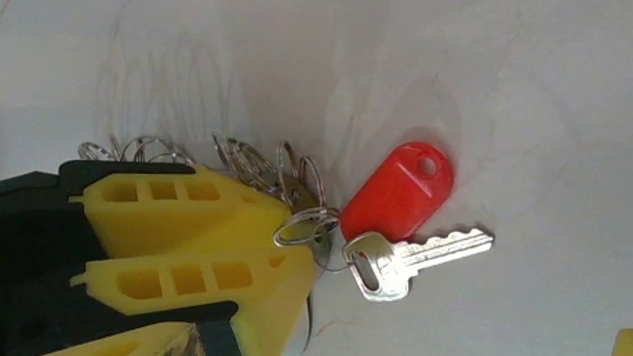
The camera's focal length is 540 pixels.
> If you spun the picture half a turn, which of the red tag at (408, 185) or the metal key at (393, 264) would sit higher in the frame? Answer in JSON.
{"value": "the metal key"}
> Printing this photo line by line beginning at the top, would the red tag at (408, 185) start printing earlier than the metal key at (393, 264)? Answer in JSON.
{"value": "yes"}
